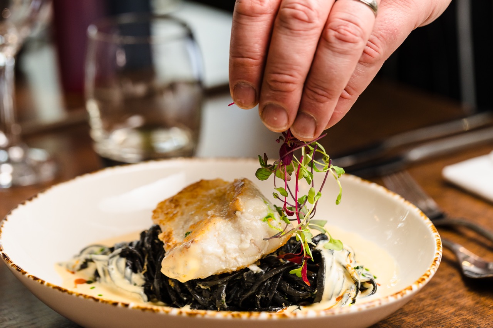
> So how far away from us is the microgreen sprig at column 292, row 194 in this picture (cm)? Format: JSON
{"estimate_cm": 47.3}
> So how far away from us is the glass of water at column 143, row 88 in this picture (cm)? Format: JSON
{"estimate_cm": 69.5}
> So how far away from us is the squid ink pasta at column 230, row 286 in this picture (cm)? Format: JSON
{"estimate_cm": 43.8}
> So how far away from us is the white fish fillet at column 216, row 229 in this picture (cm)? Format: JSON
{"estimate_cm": 42.4}
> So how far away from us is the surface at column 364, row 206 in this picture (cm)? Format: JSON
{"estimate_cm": 51.3}
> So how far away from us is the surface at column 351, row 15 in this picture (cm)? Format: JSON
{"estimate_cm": 39.4}
